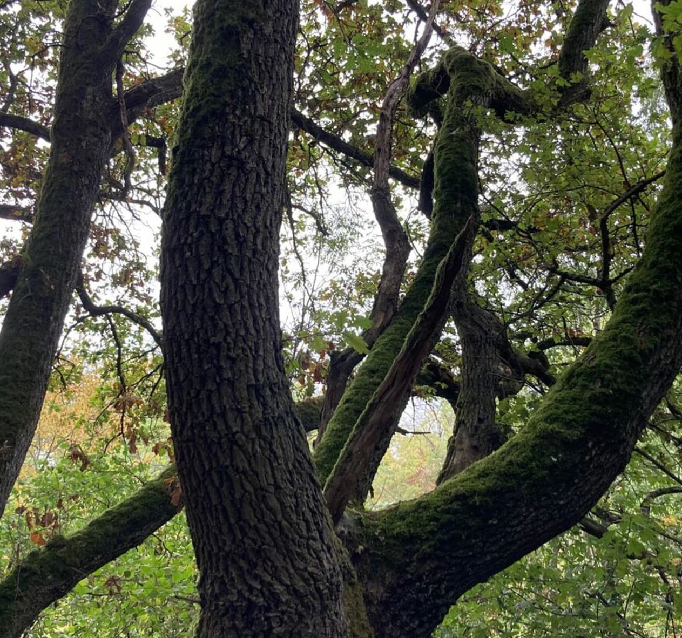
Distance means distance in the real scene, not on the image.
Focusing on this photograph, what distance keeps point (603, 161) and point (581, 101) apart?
52 centimetres

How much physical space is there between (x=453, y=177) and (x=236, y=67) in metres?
2.03

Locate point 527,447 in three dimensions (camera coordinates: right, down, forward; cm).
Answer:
(81, 56, 268)

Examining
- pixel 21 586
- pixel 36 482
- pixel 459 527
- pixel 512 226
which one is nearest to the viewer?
pixel 459 527

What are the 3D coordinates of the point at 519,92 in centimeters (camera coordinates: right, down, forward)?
(132, -167, 457)

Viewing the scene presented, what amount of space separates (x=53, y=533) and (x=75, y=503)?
3.77 m

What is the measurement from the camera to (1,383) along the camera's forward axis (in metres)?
3.54

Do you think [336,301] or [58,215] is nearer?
[58,215]

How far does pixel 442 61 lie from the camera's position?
4653mm

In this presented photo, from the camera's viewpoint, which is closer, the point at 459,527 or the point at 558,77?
the point at 459,527

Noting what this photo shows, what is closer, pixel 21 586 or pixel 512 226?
pixel 21 586

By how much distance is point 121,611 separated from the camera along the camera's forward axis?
5737mm

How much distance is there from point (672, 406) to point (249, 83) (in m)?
3.30

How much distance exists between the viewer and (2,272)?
14.2 feet

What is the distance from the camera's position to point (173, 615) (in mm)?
5790

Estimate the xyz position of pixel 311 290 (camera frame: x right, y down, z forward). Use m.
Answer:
(-0.13, -0.12, 2.61)

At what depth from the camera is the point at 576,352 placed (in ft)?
19.7

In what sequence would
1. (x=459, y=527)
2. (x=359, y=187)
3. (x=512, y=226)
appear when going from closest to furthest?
1. (x=459, y=527)
2. (x=512, y=226)
3. (x=359, y=187)

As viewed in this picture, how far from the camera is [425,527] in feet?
8.92

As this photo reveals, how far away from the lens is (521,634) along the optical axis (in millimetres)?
4943

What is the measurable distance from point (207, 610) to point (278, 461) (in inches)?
23.9

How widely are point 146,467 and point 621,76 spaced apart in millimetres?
7464

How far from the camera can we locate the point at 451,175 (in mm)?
3729
